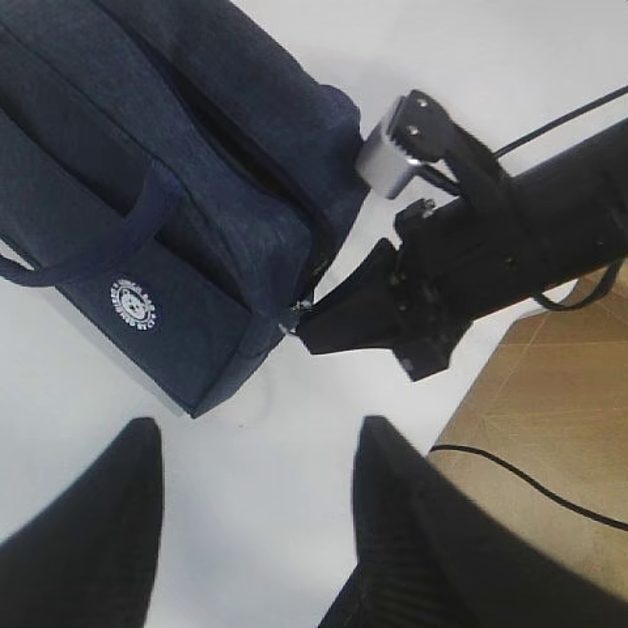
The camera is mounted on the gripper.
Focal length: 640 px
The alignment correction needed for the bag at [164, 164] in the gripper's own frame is 37 mm left and 31 mm up.
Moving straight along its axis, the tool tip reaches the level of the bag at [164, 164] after 161 mm.
